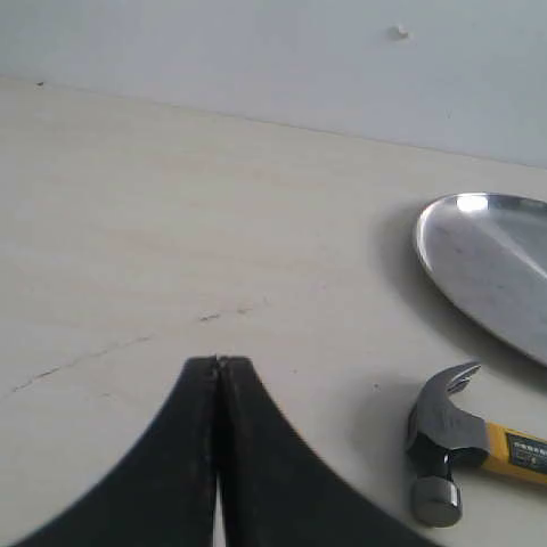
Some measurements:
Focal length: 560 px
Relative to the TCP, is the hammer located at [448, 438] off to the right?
yes
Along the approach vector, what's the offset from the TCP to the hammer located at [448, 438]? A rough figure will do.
Measured along the approach axis, the fingertips are short of the hammer located at [448, 438] by 6 in.
